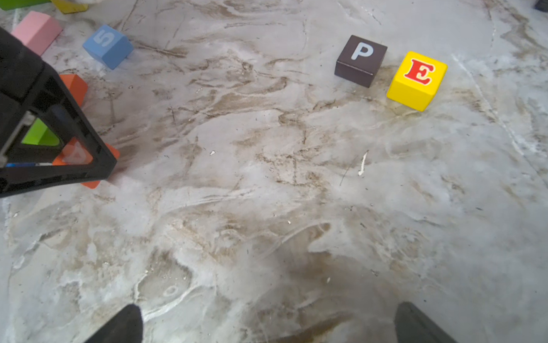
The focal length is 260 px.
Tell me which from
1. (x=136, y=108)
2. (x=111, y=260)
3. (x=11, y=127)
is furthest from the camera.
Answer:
(x=136, y=108)

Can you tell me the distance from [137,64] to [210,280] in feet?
0.634

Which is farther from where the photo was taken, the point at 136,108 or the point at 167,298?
the point at 136,108

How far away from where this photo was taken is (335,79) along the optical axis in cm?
21.3

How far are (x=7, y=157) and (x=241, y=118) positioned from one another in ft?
0.445

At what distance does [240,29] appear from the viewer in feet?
0.797

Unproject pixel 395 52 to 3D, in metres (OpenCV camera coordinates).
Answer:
(0.101, -0.092, 0.218)

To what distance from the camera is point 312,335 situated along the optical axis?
149 millimetres

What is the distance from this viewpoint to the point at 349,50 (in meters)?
0.203

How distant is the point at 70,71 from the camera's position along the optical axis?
243 mm

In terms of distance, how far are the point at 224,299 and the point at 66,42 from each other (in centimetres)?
28.3

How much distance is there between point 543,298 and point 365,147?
124 millimetres

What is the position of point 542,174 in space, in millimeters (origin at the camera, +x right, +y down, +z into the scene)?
(173, 2, 171)

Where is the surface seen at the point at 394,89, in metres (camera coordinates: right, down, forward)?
(0.087, -0.056, 0.191)

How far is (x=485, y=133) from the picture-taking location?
0.606 feet

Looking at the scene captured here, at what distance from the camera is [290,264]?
0.539ft

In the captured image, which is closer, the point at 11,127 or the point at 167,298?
the point at 11,127

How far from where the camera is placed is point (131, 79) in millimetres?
232

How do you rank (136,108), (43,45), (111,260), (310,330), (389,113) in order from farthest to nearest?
(43,45) → (136,108) → (389,113) → (111,260) → (310,330)

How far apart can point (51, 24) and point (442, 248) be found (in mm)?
382

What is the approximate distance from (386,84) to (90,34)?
0.288m

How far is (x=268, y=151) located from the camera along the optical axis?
0.194 meters

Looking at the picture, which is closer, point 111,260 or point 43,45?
point 111,260
